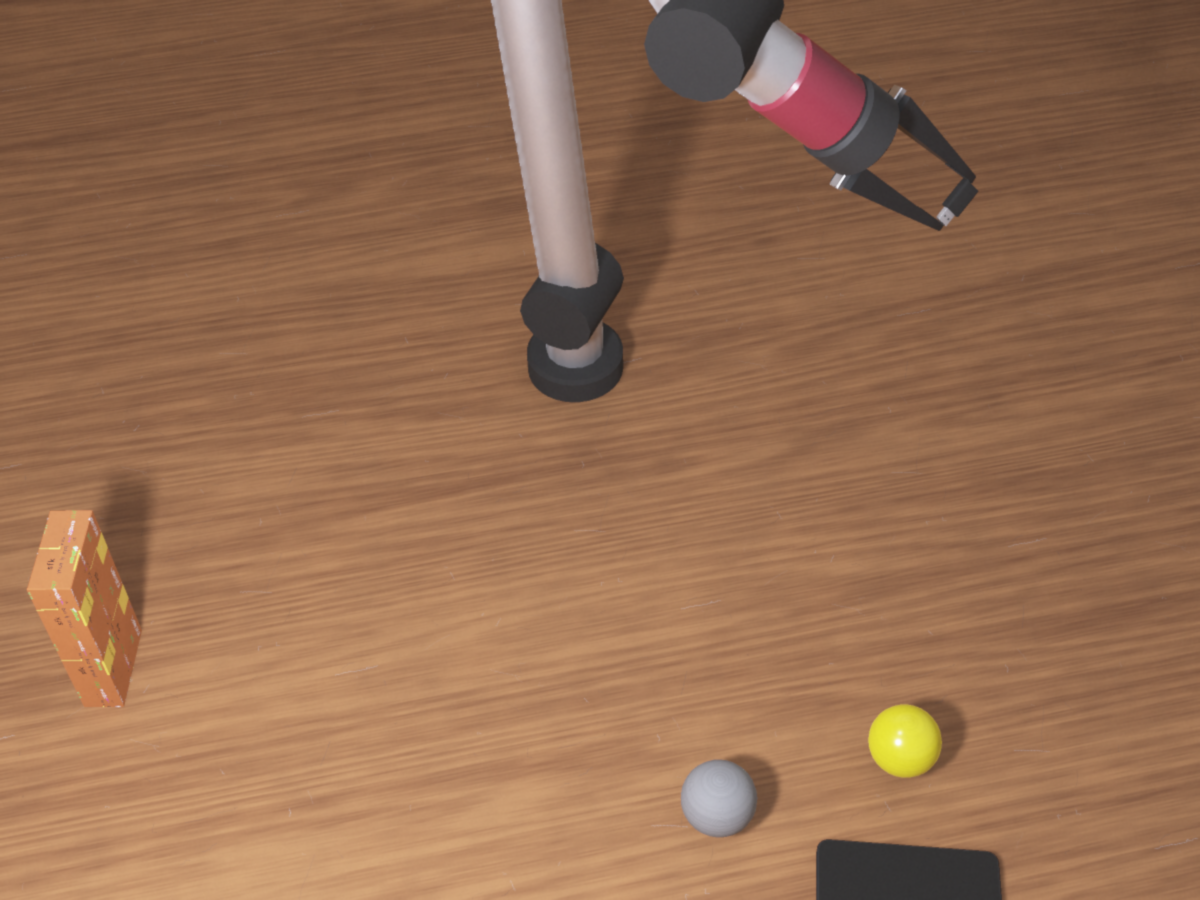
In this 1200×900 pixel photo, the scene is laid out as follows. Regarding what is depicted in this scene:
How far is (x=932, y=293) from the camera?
73.29 inches

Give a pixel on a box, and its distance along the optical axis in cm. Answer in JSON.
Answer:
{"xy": [85, 608], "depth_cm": 141.1}

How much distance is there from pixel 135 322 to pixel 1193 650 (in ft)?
3.922

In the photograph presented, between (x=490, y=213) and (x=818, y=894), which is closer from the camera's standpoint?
(x=818, y=894)

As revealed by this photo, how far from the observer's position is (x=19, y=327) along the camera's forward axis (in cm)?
185.4

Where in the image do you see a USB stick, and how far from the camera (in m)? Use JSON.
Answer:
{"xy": [957, 201], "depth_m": 1.403}

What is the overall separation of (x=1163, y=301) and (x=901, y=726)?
70.8 centimetres

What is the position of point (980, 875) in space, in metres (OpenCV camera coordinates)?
(0.326, 0.365, 1.381)

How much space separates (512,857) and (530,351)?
584 mm

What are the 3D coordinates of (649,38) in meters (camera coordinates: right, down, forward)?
(0.037, -0.311, 1.215)

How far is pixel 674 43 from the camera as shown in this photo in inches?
47.60

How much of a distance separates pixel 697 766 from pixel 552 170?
1.898 ft

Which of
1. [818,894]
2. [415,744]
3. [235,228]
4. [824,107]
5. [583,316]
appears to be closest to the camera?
[824,107]

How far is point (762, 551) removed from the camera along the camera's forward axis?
5.324 feet

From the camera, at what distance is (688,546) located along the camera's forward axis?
5.344ft

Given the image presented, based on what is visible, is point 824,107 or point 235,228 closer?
point 824,107

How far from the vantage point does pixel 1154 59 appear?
214.6cm

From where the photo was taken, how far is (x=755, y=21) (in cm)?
120.5

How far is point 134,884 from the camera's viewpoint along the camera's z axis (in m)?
1.400
